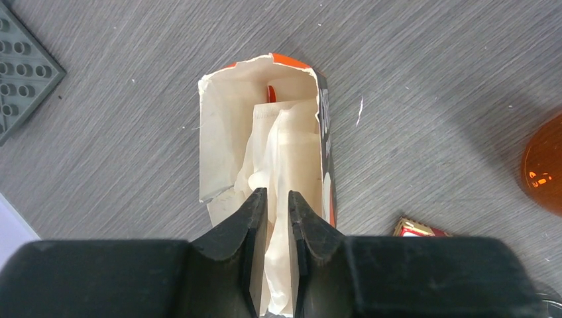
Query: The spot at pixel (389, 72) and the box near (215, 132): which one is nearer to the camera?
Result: the box near (215, 132)
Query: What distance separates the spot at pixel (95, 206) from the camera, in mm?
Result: 353 mm
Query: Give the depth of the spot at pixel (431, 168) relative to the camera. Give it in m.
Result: 0.247 m
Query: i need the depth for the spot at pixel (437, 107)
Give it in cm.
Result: 23.5 cm
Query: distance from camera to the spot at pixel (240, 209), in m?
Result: 0.111 m
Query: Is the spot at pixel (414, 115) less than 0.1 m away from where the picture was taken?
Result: no
